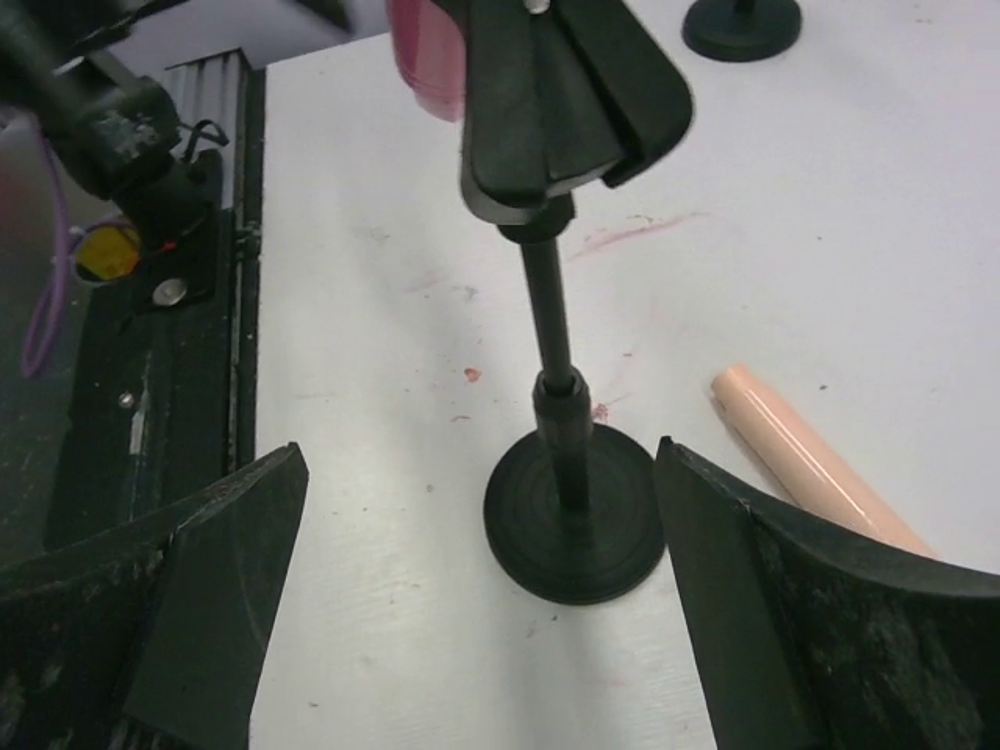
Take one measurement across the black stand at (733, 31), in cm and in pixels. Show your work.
Actual span ≈ 10.5 cm
Opposite edges: (683, 31), (799, 31)
Span in the image = 799 - 683 = 116 px
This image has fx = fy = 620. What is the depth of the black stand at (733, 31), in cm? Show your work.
Distance from the camera = focal length × actual span / span in the image = 620 × 10.5 / 116 = 56.1 cm
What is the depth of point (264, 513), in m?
0.124
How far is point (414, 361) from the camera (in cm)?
44.3
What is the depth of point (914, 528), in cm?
33.3
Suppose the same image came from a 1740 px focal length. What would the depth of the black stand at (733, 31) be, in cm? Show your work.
Distance from the camera = focal length × actual span / span in the image = 1740 × 10.5 / 116 = 157.5 cm
